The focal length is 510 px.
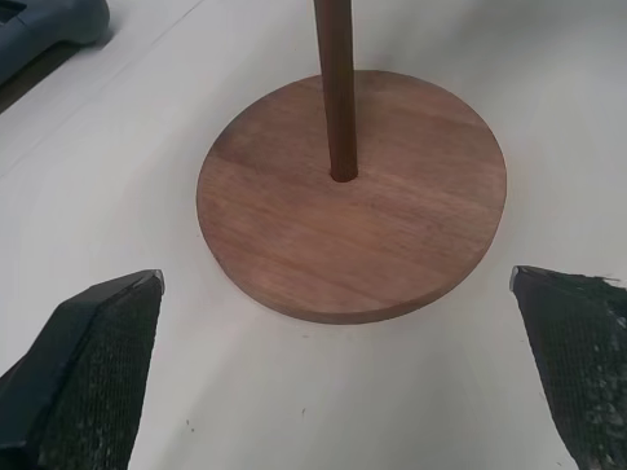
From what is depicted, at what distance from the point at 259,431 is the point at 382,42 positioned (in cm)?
22.0

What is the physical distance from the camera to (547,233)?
21.0cm

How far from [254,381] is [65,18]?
0.26 metres

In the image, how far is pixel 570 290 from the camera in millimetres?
84

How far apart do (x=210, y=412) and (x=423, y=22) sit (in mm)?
241

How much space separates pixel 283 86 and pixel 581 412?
0.734 ft

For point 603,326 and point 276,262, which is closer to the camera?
point 603,326

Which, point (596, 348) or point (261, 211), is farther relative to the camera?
point (261, 211)

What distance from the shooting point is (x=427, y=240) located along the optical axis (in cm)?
20.6

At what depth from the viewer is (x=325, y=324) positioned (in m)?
0.20

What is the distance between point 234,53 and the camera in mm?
309

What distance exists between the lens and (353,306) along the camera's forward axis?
0.20 m

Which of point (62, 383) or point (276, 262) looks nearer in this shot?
point (62, 383)

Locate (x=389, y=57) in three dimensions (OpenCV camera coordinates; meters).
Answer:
(0.042, -0.098, 0.284)

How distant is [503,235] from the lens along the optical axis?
0.21 metres

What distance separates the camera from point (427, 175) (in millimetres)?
223

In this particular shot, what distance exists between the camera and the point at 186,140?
0.893ft

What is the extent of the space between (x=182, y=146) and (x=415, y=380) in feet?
0.55

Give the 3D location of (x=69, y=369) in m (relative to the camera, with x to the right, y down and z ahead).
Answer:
(-0.031, 0.017, 0.063)

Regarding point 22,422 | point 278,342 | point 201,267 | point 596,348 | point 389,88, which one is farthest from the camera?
point 389,88

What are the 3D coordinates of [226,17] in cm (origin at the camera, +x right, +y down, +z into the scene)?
(-5.7, -14.3, 33.4)

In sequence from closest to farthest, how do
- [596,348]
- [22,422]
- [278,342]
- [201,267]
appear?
[22,422] → [596,348] → [278,342] → [201,267]

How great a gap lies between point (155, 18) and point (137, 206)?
166 mm
